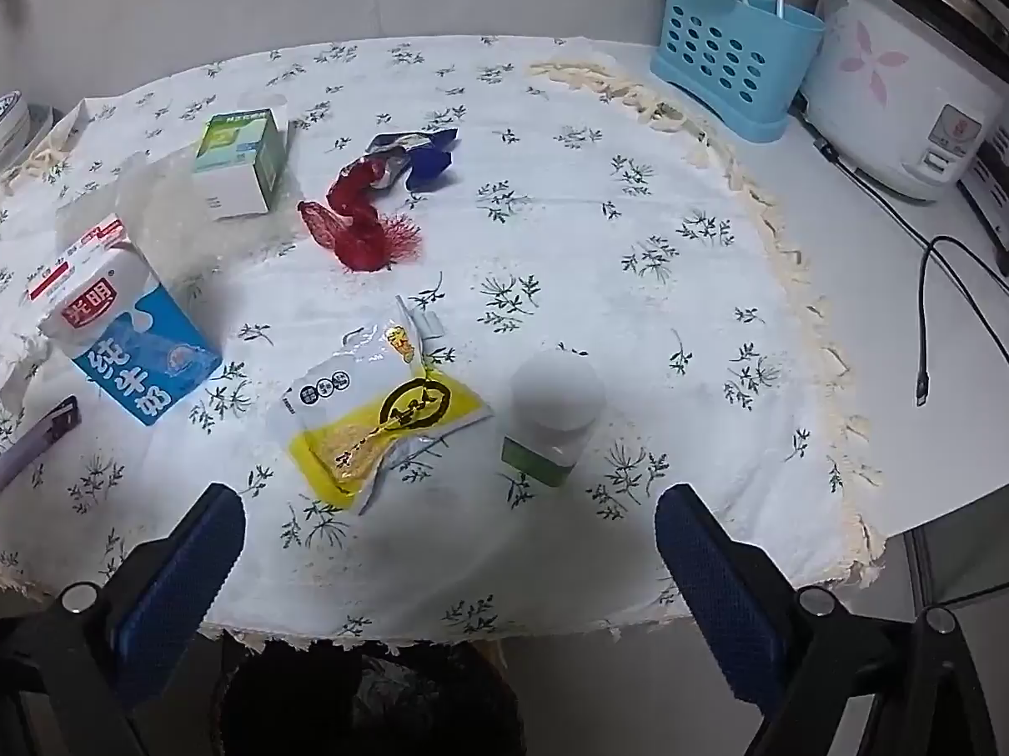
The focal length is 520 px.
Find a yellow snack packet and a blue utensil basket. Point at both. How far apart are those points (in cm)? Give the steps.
Yellow snack packet: at (374, 395), depth ≈ 27.2 cm
Blue utensil basket: at (745, 60), depth ≈ 35.4 cm
Difference across the image ≈ 41.6 cm
Depth difference = 35.4 − 27.2 = 8.2 cm
Straight-line distance = √(difference across the image² + depth difference²) = √(41.6² + 8.2²) = 42.4 cm
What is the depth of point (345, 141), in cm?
40.2
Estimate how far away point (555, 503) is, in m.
0.25
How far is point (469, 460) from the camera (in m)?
0.26
